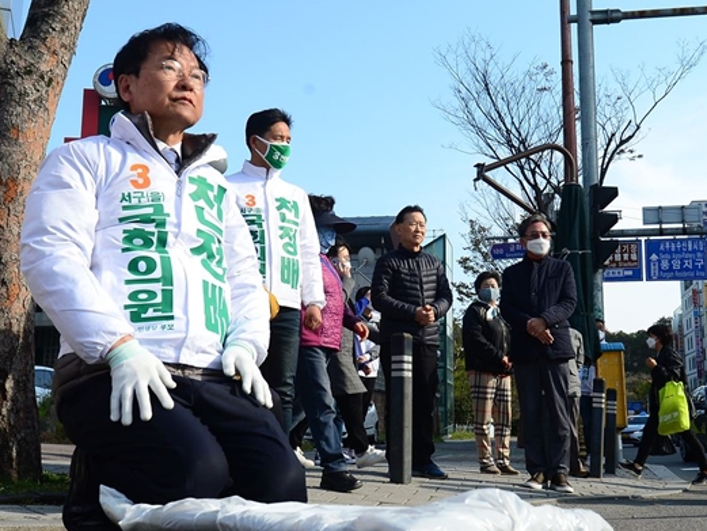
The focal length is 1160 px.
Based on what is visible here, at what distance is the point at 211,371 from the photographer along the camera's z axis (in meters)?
3.54

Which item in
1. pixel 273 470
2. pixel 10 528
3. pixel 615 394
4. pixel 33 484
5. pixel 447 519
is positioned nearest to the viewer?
pixel 447 519

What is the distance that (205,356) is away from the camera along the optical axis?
3.51 meters

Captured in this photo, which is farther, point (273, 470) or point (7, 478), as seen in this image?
point (7, 478)

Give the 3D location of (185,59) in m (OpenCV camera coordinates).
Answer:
(-0.56, -0.68, 3.84)

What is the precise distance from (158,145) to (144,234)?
1.18ft

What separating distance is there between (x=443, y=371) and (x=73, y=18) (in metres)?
15.2

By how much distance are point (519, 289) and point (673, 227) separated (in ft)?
56.8

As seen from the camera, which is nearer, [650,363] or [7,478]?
[7,478]

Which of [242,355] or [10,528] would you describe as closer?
[242,355]

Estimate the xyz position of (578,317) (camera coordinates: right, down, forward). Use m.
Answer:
(2.25, 0.51, 11.68)

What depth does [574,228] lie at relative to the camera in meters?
12.3

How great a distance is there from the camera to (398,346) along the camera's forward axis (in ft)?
26.0

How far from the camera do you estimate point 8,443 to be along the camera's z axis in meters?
6.39

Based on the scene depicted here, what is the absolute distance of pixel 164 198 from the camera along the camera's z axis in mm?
3583

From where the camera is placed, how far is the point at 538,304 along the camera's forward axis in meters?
8.38

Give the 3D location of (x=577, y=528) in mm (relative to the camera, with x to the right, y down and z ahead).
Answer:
(618, 726, 3233)

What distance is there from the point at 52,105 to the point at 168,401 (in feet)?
13.1

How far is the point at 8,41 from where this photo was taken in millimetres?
6754

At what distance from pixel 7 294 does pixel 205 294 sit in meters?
3.28

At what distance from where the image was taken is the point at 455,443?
1928 centimetres

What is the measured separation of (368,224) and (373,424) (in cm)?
2654

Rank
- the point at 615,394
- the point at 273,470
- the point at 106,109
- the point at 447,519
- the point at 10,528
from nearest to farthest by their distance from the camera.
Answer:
the point at 447,519, the point at 273,470, the point at 10,528, the point at 106,109, the point at 615,394
